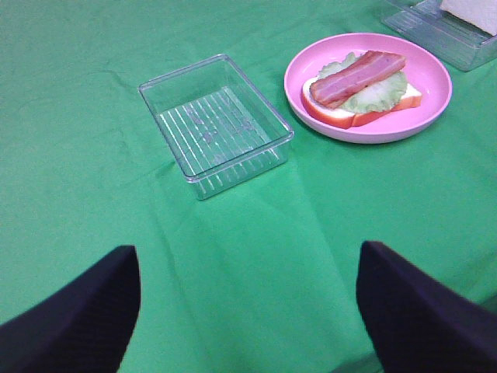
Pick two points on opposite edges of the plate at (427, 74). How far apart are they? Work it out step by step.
Real size ≈ 20.7 cm
Edge pixels: (284, 88), (451, 88)
Size in the image = 451 - 284 = 167 px
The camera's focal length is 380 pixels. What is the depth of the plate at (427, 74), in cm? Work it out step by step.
Distance from the camera = focal length * real size / size in the image = 380 * 20.7 / 167 = 47.1 cm
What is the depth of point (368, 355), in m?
0.327
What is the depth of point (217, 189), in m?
0.441
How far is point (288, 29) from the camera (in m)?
0.657
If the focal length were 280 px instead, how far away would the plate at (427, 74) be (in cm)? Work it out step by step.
Distance from the camera = focal length * real size / size in the image = 280 * 20.7 / 167 = 34.7 cm
